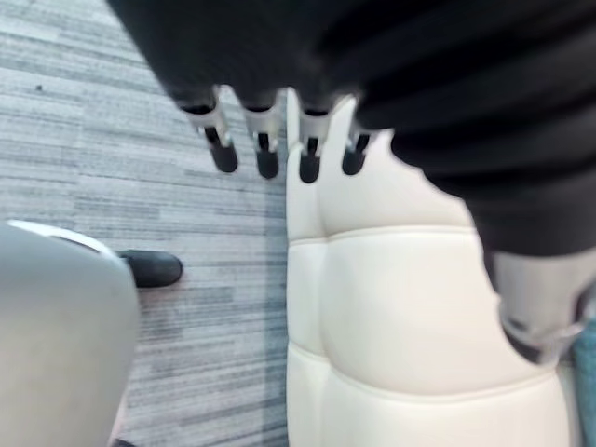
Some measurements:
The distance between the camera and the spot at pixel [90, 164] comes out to 50 centimetres.
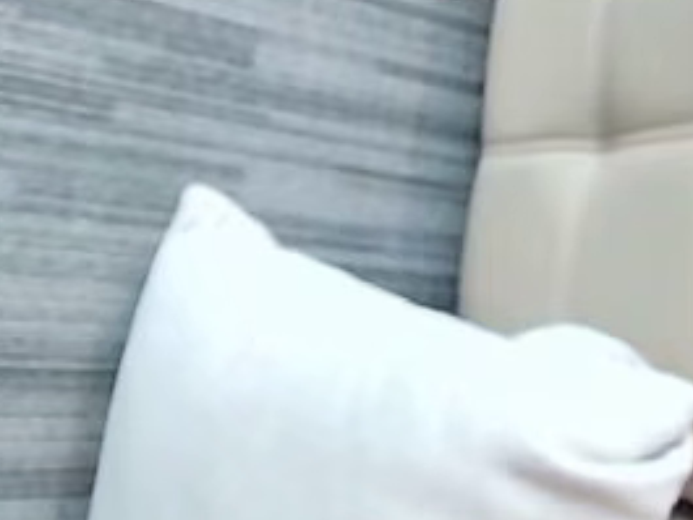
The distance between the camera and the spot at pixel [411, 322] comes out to 46 centimetres.
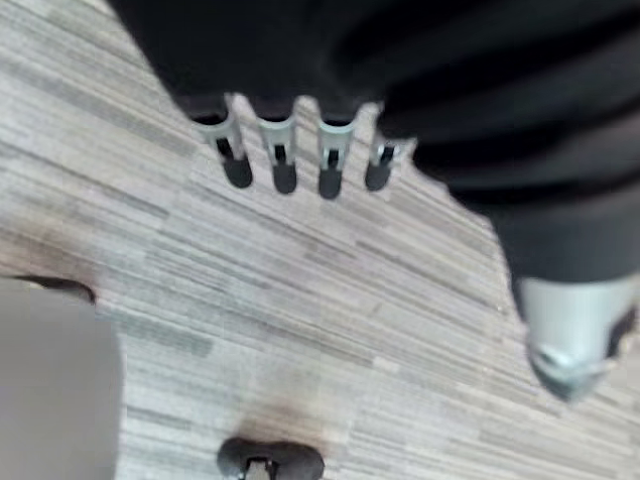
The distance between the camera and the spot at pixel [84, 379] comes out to 17 centimetres.
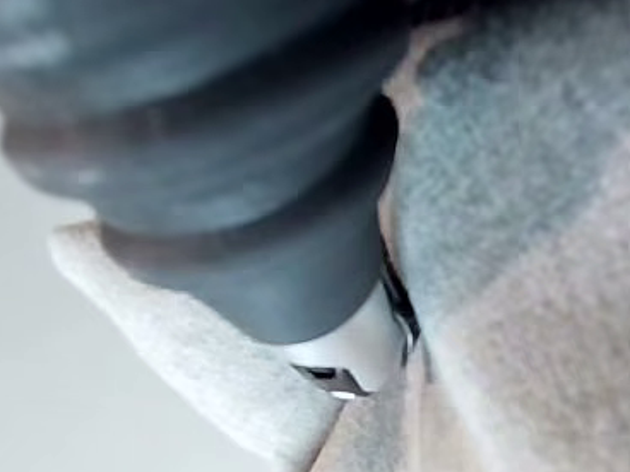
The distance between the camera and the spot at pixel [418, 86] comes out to 9 centimetres.
